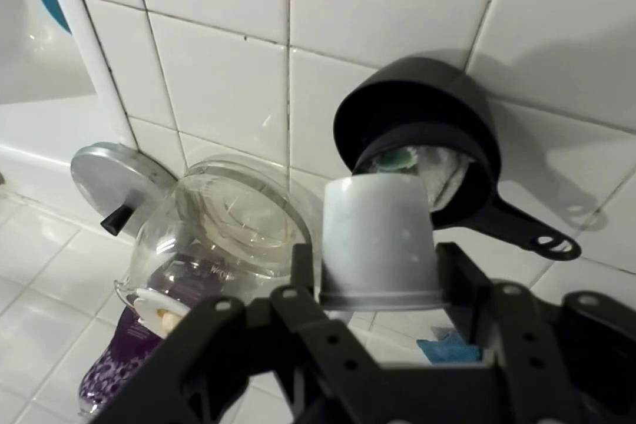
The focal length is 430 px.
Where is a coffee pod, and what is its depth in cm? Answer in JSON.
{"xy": [379, 229], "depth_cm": 15.7}
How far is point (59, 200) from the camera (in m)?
0.64
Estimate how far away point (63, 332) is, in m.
0.56
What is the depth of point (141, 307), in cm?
36.6
